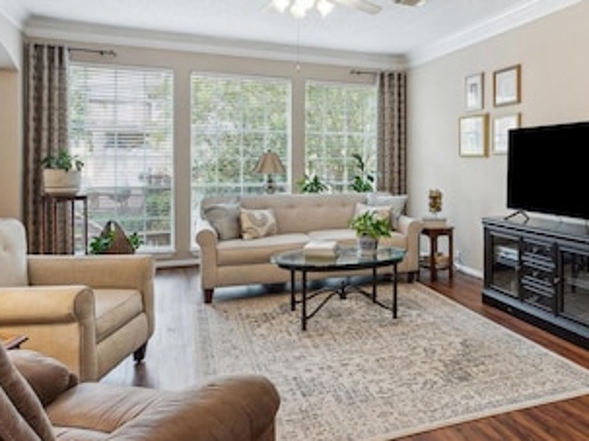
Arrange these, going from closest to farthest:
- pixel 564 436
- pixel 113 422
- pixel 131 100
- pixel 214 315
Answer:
pixel 113 422
pixel 564 436
pixel 214 315
pixel 131 100

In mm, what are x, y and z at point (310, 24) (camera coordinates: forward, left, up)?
(5505, -191, 2063)

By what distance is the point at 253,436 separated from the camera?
150 cm

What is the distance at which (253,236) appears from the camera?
5.32m

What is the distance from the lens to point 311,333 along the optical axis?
3857 millimetres

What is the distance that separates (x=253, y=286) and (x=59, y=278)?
219 cm

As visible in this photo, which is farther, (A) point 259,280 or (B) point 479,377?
(A) point 259,280

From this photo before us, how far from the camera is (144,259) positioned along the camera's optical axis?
136 inches

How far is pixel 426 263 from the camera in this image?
5552 mm

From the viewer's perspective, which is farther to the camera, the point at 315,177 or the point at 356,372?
the point at 315,177

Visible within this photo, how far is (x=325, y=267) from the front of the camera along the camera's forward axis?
158 inches

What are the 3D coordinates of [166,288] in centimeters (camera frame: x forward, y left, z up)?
(559, 116, -64)

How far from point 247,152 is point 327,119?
110cm

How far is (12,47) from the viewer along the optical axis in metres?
5.58

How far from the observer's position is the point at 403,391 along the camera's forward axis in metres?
2.82

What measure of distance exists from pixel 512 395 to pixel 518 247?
160 cm

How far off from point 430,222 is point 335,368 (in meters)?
2.69

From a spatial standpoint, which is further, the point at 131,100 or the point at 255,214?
the point at 131,100

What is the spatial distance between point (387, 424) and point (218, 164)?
15.5 feet

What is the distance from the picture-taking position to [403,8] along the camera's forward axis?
15.6 feet

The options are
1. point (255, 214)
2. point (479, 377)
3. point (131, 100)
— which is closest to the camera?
point (479, 377)

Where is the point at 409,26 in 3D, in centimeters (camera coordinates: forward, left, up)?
(535, -122, 206)

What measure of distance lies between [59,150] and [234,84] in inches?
78.0
